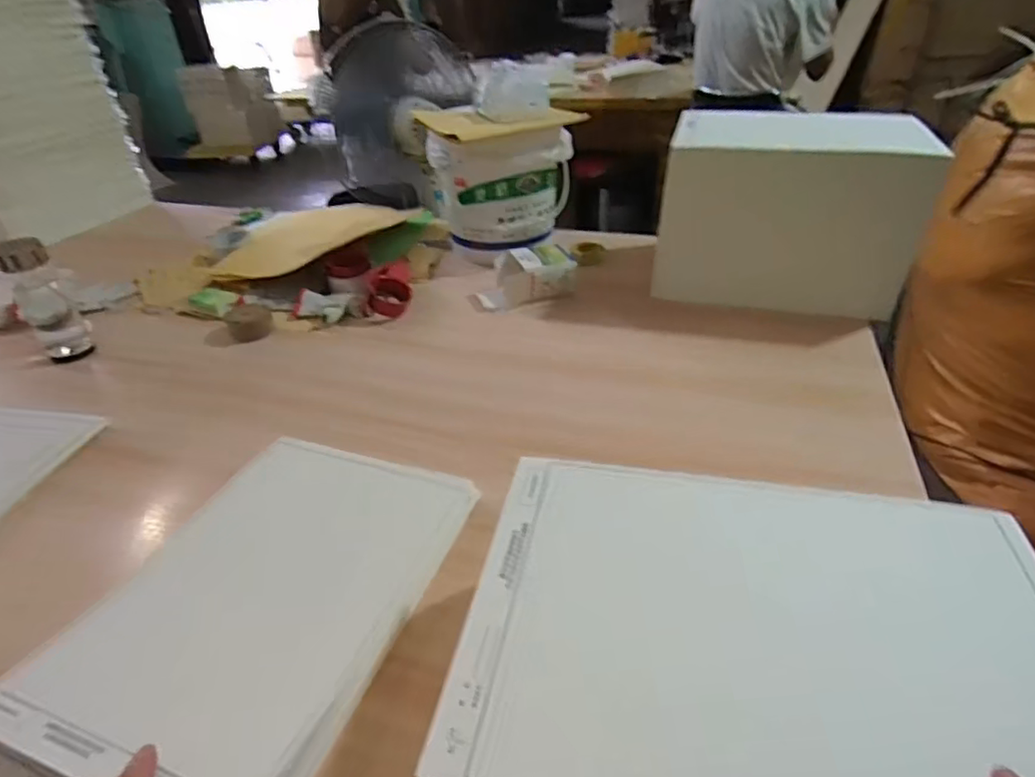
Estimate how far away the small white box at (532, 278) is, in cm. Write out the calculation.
Opposite edges: (496, 283), (577, 264)
Real span ≈ 14.2 cm
Apparent span = √((577 - 496)² + (283 - 264)²) = 83 px
Focal length ≈ 600 px
Depth = focal length × real span / apparent span = 600 × 14.2 / 83 = 102.7 cm
